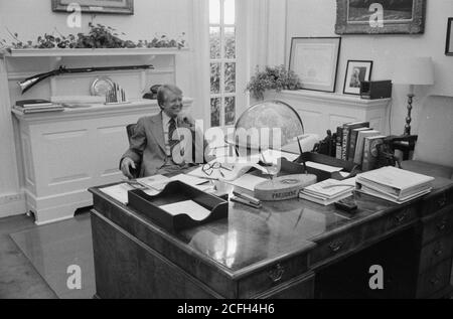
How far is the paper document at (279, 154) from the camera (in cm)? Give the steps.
Edges: (261, 152), (298, 157)
Actual span ~ 25.1 cm
Span in pixels = sqrt((298 - 261)**2 + (157 - 152)**2) = 37 px
Focal length ~ 470 px
Distance from the camera = focal length * actual span / span in pixels = 470 * 25.1 / 37 = 318.8 cm
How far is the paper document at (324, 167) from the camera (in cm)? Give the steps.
Edges: (305, 162), (342, 169)
Actual span ~ 22.9 cm
Span in pixels = sqrt((342 - 305)**2 + (169 - 162)**2) = 38 px
Distance from the camera = focal length * actual span / span in pixels = 470 * 22.9 / 38 = 283.2 cm
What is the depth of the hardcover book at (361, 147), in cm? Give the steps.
Edges: (375, 129), (353, 163)
Actual span ~ 24.8 cm
Span in pixels = sqrt((375 - 353)**2 + (163 - 129)**2) = 40 px
Distance from the camera = focal length * actual span / span in pixels = 470 * 24.8 / 40 = 291.4 cm
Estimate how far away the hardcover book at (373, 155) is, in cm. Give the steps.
Edges: (376, 135), (363, 171)
Actual span ~ 23.7 cm
Span in pixels = sqrt((376 - 363)**2 + (171 - 135)**2) = 38 px
Distance from the camera = focal length * actual span / span in pixels = 470 * 23.7 / 38 = 293.1 cm
